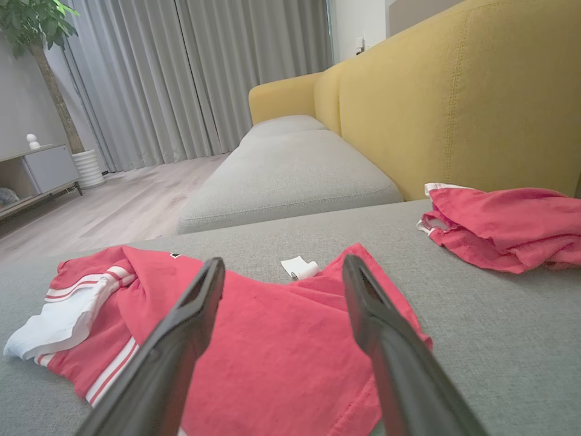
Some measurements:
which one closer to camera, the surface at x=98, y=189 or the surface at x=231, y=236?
The surface at x=231, y=236.
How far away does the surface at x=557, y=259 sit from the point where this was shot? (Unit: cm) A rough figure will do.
26 cm.
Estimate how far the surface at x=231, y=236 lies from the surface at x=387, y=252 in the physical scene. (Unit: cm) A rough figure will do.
22 cm.
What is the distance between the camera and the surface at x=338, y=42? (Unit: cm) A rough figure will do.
291 cm.
